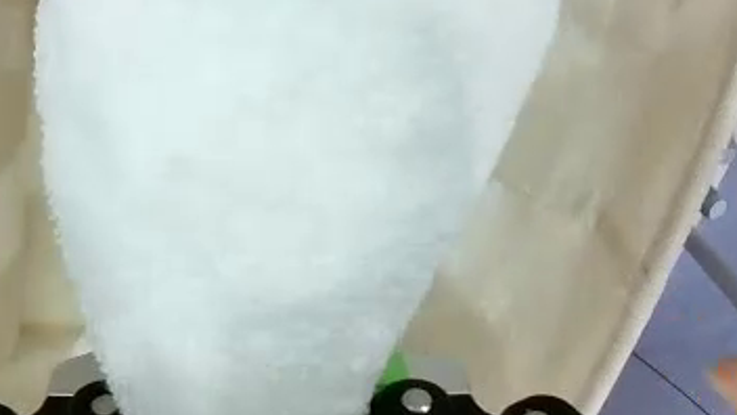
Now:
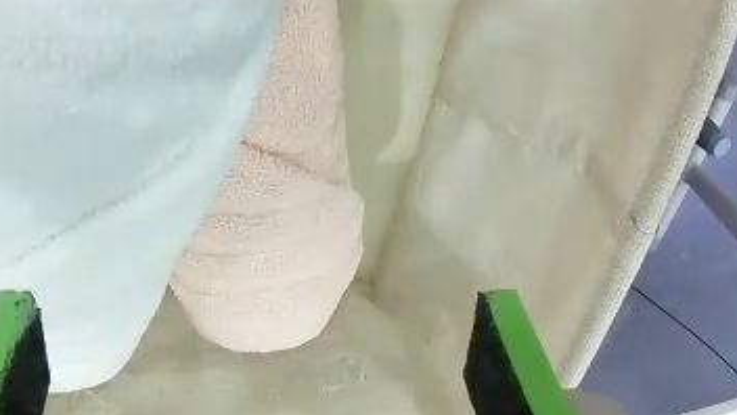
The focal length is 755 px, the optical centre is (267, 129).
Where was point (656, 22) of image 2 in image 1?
[668, 86]
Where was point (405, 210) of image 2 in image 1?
hidden
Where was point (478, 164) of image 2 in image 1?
[492, 220]
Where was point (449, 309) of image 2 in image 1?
[459, 359]
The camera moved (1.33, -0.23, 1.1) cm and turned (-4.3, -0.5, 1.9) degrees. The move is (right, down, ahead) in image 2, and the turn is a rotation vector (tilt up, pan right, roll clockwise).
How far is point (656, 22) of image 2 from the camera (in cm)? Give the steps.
In image 1: (668, 86)
Lens distortion: too large to triangulate
Depth ≈ 21.7 cm
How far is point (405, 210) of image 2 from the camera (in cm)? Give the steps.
In image 1: hidden, so can't triangulate
Depth ≈ 33.6 cm
